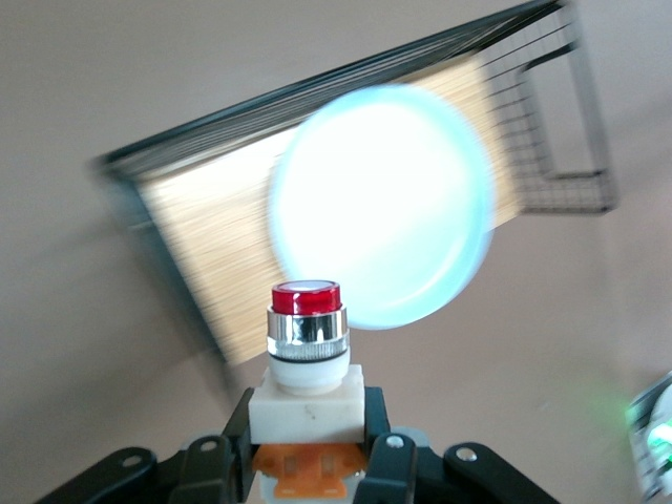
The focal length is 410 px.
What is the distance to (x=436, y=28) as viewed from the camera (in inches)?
19.97

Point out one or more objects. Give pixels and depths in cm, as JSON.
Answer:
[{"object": "red button", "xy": [307, 353], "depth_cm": 13.3}]

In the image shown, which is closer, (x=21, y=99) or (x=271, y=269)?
(x=271, y=269)

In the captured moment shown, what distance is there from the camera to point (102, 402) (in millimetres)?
426

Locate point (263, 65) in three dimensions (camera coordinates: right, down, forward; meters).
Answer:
(-0.083, -0.208, 0.441)

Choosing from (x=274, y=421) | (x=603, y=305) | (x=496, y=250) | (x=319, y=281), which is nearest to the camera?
(x=274, y=421)

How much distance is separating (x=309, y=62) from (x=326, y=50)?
0.025 m

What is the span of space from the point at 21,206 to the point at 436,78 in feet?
1.311

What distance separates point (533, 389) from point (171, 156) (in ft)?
2.036

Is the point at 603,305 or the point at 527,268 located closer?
the point at 527,268

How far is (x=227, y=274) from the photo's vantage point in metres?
0.316

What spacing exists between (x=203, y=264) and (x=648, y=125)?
2.330ft

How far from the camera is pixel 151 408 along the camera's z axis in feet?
1.456

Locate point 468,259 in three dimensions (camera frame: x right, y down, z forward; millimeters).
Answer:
(118, 3, 370)

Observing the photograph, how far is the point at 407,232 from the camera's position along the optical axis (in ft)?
1.161

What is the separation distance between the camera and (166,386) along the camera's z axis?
1.464ft

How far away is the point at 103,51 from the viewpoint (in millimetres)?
388

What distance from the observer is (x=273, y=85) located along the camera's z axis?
0.447 meters
